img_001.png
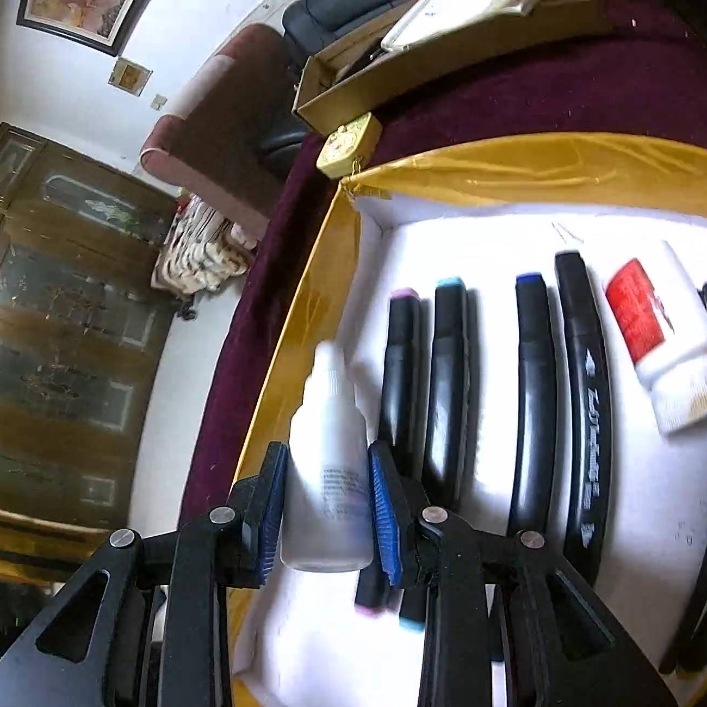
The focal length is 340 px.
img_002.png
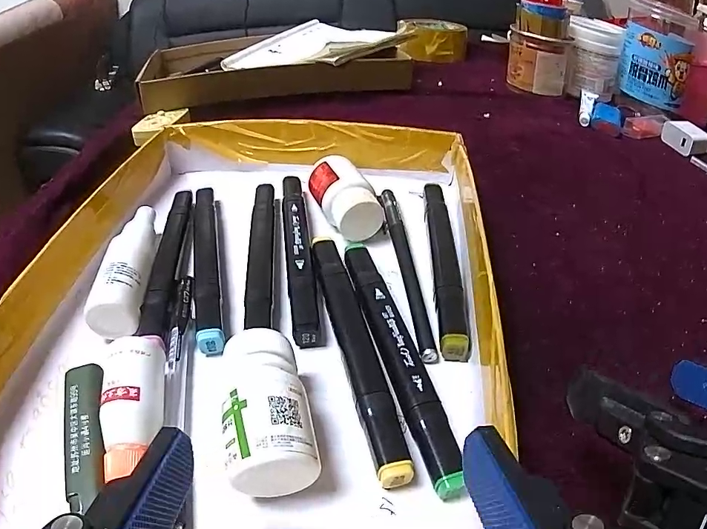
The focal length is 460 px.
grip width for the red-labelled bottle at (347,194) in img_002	0.032 m.
